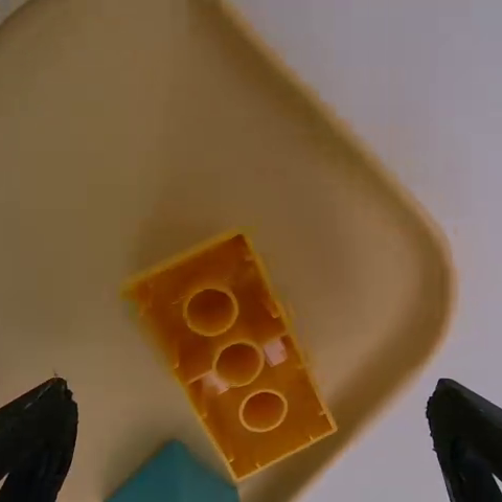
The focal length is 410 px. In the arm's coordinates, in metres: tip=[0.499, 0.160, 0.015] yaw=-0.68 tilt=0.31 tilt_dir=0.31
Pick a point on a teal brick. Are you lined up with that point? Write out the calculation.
Teal brick: at (173, 481)
Going straight down, the gripper lands at: (241, 381)
Offset right in the picture ≈ -0.019 m
Offset up in the picture ≈ -0.037 m
Picture right, in the arm's axes = (cos(yaw), sin(yaw)) = (cos(-0.68), sin(-0.68)) = (0.778, -0.629)
Picture up, in the arm's axes = (-sin(yaw), cos(yaw)) = (0.629, 0.778)
Move = offset right · picture right + offset up · picture up = -0.019 · (0.778, -0.629) + (-0.037) · (0.629, 0.778) = (-0.038, -0.017) m
Target = tip + move = (0.499, 0.160) + (-0.038, -0.017) = (0.461, 0.143) m
Length of the move = √((-0.038)² + (-0.017)²) = 0.042 m
Lined up (within 0.02 m)? 0.042 ≥ 0.02, so no
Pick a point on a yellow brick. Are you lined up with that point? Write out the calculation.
Yellow brick: at (240, 364)
Going straight down, the gripper lands at: (241, 381)
Offset right in the picture ≈ 0.000 m
Offset up in the picture ≈ 0.004 m
Picture right, in the arm's axes = (cos(yaw), sin(yaw)) = (cos(-0.68), sin(-0.68)) = (0.778, -0.629)
Picture up, in the arm's axes = (-sin(yaw), cos(yaw)) = (0.629, 0.778)
Move = offset right · picture right + offset up · picture up = 0.000 · (0.778, -0.629) + 0.004 · (0.629, 0.778) = (0.003, 0.003) m
Target = tip + move = (0.499, 0.160) + (0.003, 0.003) = (0.502, 0.163) m
Length of the move = √(0.003² + 0.003²) = 0.004 m
Lined up (within 0.02 m)? 0.004 < 0.02, so yes
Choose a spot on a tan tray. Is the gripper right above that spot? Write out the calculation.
Tan tray: at (410, 204)
Going straight down, the gripper lands at: (241, 381)
Offset right in the picture ≈ 0.054 m
Offset up in the picture ≈ 0.043 m
Picture right, in the arm's axes = (cos(yaw), sin(yaw)) = (cos(-0.68), sin(-0.68)) = (0.778, -0.629)
Picture up, in the arm's axes = (-sin(yaw), cos(yaw)) = (0.629, 0.778)
Move = offset right · picture right + offset up · picture up = 0.054 · (0.778, -0.629) + 0.043 · (0.629, 0.778) = (0.069, -0.001) m
Target = tip + move = (0.499, 0.160) + (0.069, -0.001) = (0.568, 0.159) m
Length of the move = √(0.069² + (-0.001)²) = 0.069 m
Lined up (within 0.02 m)? 0.069 ≥ 0.02, so no
